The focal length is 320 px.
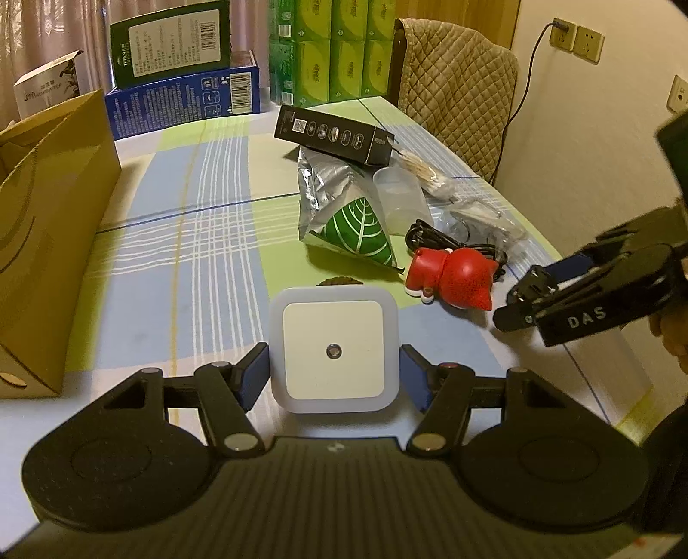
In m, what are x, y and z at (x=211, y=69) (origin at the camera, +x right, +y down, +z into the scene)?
(-0.206, -0.333, 0.423)

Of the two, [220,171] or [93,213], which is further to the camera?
[220,171]

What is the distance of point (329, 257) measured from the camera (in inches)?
10.87

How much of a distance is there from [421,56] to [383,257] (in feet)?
2.08

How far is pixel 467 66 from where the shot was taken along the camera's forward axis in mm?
662

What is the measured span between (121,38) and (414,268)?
549 mm

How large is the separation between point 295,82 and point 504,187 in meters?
0.76

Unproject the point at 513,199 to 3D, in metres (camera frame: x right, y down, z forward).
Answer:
(0.566, -0.231, 0.895)

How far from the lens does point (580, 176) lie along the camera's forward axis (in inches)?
24.91

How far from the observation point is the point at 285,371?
0.14 meters

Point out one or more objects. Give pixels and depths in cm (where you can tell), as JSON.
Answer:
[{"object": "brown paper bag", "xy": [47, 224]}, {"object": "table", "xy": [181, 241], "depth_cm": 28.0}, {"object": "quilted chair", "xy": [456, 90], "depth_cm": 70.4}, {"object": "white square night light", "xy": [333, 351], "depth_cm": 14.6}]

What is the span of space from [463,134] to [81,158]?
88.1 cm

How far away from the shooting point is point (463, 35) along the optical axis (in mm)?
606

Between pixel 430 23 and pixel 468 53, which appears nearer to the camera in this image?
pixel 430 23

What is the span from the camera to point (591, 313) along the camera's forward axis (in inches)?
4.69

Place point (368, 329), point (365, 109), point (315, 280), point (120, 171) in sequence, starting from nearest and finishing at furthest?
1. point (368, 329)
2. point (315, 280)
3. point (120, 171)
4. point (365, 109)

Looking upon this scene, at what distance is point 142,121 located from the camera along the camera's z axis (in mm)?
437

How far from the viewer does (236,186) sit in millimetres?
347
